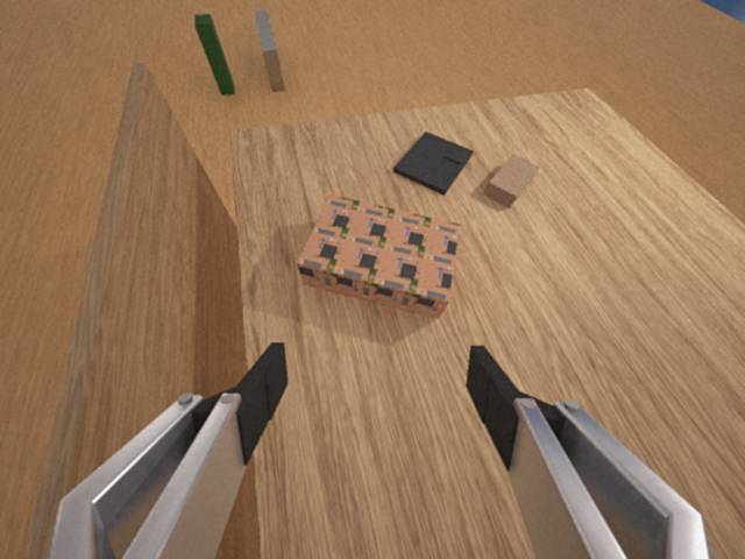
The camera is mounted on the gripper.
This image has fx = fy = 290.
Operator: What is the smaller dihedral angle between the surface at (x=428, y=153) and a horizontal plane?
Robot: 0°
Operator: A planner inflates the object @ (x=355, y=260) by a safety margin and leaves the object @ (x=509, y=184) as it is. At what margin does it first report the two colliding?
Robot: 16 cm
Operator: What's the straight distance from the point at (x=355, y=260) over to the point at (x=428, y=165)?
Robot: 31 cm
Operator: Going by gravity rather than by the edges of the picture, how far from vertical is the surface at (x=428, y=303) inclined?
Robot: 1°
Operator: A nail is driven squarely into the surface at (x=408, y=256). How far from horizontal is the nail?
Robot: 90°
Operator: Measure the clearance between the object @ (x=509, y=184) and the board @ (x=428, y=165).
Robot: 6 cm
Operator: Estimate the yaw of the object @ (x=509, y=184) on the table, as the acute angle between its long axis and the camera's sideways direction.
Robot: 51°
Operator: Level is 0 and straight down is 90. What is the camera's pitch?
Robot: 60°
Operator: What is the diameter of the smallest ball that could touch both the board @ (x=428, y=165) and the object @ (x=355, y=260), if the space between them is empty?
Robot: 12 cm
